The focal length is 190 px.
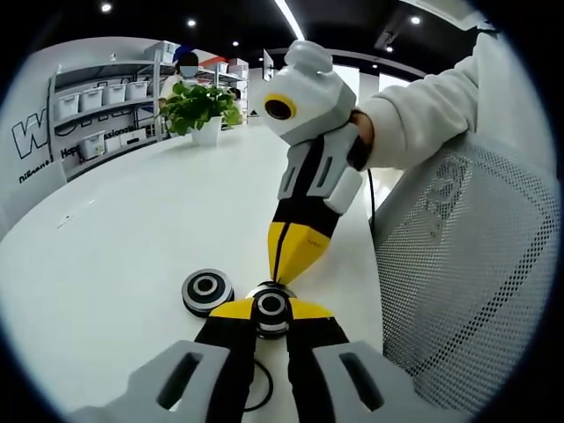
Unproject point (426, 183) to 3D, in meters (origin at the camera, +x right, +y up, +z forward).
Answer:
(0.195, 0.041, 0.186)

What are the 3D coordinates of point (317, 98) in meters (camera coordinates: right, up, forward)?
(0.028, 0.083, 0.112)

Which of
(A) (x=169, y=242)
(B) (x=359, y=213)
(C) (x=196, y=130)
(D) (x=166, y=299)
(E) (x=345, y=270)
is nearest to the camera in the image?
(D) (x=166, y=299)

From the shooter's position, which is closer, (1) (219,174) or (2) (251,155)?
(1) (219,174)

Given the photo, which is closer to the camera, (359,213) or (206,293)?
(206,293)

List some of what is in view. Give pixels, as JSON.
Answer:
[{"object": "thin black ring", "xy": [257, 389]}]

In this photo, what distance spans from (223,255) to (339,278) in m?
0.122

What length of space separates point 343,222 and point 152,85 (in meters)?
2.892

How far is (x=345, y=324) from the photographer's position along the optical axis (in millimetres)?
124

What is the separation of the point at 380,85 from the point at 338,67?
132.7 cm

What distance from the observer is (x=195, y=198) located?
0.302 meters

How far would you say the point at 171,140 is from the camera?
1064 mm

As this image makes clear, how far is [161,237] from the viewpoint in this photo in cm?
20.9

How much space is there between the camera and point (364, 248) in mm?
204

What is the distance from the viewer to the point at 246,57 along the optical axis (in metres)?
3.831

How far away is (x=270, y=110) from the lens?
0.446ft

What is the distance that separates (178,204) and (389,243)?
32.9 centimetres

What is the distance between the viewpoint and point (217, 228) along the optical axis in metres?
0.231
